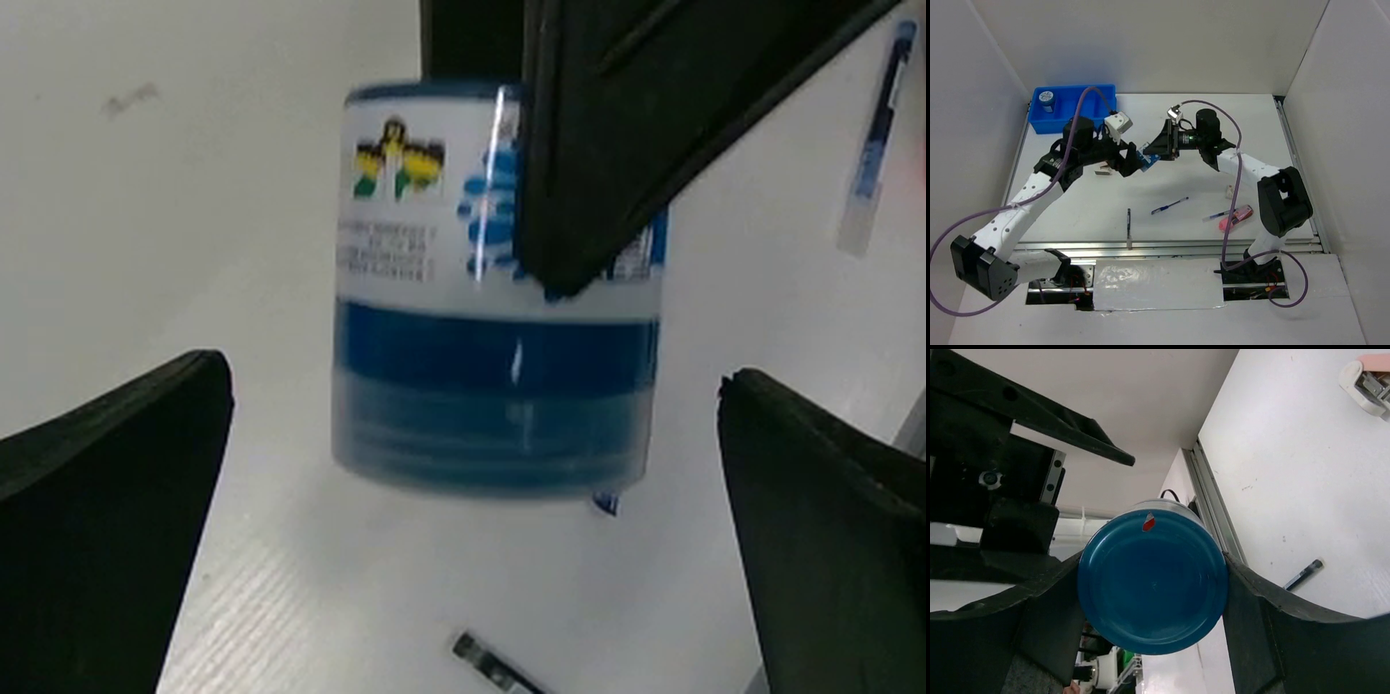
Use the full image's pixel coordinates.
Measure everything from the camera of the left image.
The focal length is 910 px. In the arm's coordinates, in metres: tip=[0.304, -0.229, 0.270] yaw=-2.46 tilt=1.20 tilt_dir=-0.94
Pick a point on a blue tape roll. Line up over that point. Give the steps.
Blue tape roll: at (495, 295)
Spot straight below the gripper: (468, 380)
Offset right in the picture ≈ 0.003 m
Offset up in the picture ≈ 0.013 m
Picture right, in the arm's axes = (cos(yaw), sin(yaw)) = (cos(-2.46), sin(-2.46)) = (-0.777, -0.630)
Picture up, in the arm's axes = (-sin(yaw), cos(yaw)) = (0.630, -0.777)
Move = offset right · picture right + offset up · picture up = 0.003 · (-0.777, -0.630) + 0.013 · (0.630, -0.777) = (0.006, -0.012) m
New position = tip + move = (0.304, -0.229) + (0.006, -0.012) = (0.310, -0.241) m
Length of the move = √(0.006² + (-0.012)²) = 0.013 m
Lined up before moving (within 0.02 m)? 0.013 < 0.02, so yes
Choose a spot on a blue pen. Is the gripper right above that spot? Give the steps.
Blue pen: at (874, 134)
Spot straight below the gripper: (468, 380)
Offset right in the picture ≈ 0.232 m
Offset up in the picture ≈ 0.191 m
Picture right, in the arm's axes = (cos(yaw), sin(yaw)) = (cos(-2.46), sin(-2.46)) = (-0.777, -0.630)
Picture up, in the arm's axes = (-sin(yaw), cos(yaw)) = (0.630, -0.777)
Move = offset right · picture right + offset up · picture up = 0.232 · (-0.777, -0.630) + 0.191 · (0.630, -0.777) = (-0.060, -0.295) m
New position = tip + move = (0.304, -0.229) + (-0.060, -0.295) = (0.244, -0.524) m
Length of the move = √((-0.060)² + (-0.295)²) = 0.301 m
Lined up (within 0.02 m)? 0.301 ≥ 0.02, so no
